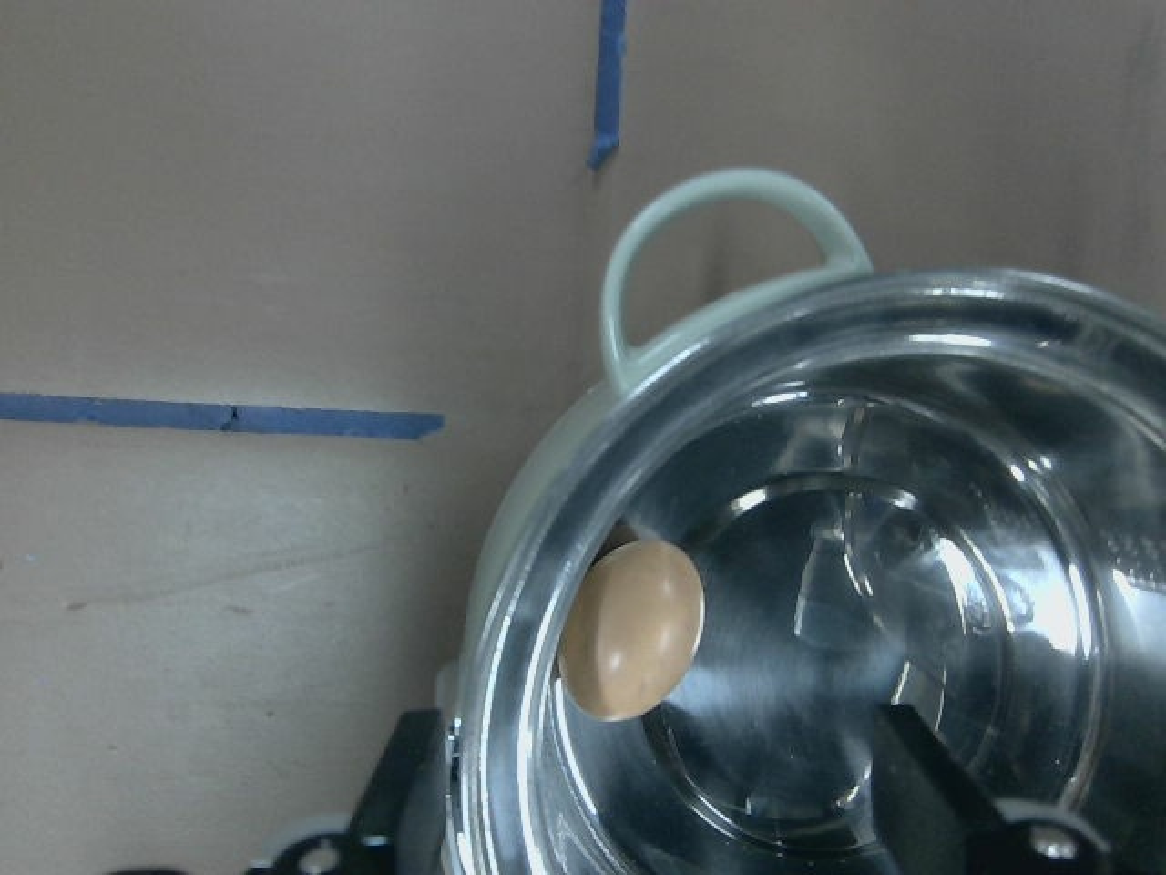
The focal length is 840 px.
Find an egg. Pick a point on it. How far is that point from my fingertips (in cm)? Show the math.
Where the fingertips would meet: at (653, 743), depth ≈ 16.0 cm
Egg: at (633, 627), depth ≈ 25.8 cm
Forward = object depth - fingertip depth = 25.8 - 16.0 = 9.8 cm
Right of the fingertips ≈ 0.1 cm
Down from the fingertips ≈ 0.0 cm
Total distance = √(forward² + right² + down²) = √(9.8² + 0.1² + 0.0²) = 9.8 cm
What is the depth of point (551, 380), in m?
0.33
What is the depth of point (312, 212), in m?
0.33
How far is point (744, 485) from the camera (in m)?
0.29
